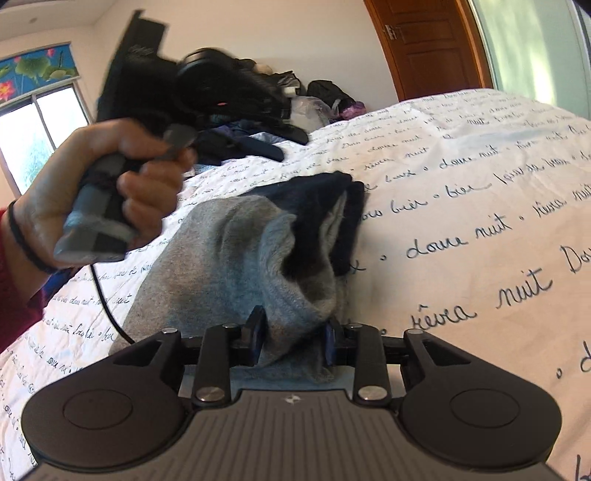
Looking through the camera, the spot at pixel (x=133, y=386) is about 2 in away.
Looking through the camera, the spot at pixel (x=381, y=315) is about 7 in away.
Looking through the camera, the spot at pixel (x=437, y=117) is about 17 in away.
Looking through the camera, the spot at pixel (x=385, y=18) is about 64 in away.
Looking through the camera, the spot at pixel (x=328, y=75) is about 81 in away.
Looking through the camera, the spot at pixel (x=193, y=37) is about 77 in away.
